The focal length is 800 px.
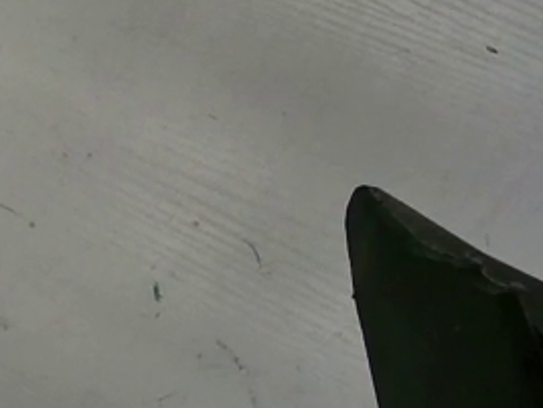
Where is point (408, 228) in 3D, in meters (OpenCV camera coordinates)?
(0.020, 0.003, 0.123)

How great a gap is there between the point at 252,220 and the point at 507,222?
0.099 m

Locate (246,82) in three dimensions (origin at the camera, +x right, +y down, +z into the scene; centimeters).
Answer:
(-1.0, -4.9, 31.9)

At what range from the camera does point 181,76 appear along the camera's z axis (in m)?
0.321

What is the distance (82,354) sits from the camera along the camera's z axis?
0.349 metres

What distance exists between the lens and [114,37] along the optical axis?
320mm

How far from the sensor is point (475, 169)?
0.319m

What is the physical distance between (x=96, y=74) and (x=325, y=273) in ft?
0.409

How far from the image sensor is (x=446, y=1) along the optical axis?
0.307 meters

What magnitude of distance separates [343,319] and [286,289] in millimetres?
26

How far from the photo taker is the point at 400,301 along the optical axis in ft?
0.408

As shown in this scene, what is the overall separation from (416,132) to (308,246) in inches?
2.45

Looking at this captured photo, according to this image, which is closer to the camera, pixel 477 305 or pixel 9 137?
pixel 477 305

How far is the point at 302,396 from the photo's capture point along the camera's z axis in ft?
1.129

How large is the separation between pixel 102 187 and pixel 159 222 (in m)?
0.028

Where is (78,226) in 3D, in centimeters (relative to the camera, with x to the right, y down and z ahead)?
(-8.3, 1.0, 33.8)

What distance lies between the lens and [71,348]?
1.146 feet

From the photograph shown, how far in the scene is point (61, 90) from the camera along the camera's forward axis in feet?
1.070

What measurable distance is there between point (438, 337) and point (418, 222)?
0.079ft

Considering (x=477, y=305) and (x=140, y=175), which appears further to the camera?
(x=140, y=175)

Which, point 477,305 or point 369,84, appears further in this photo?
point 369,84
